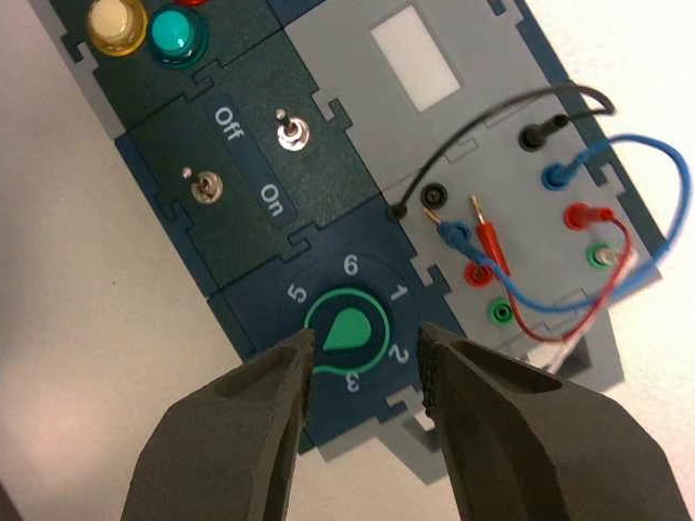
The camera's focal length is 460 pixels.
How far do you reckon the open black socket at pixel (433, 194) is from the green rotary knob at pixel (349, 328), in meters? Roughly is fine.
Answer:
0.08 meters.
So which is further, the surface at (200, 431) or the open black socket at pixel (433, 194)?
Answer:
The open black socket at pixel (433, 194).
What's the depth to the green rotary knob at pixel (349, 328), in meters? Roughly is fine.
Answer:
0.22 meters.
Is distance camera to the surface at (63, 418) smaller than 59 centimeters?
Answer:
Yes.
